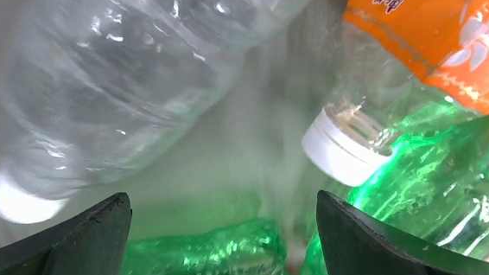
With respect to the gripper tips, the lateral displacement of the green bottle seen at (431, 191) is 7.9 centimeters to the right.
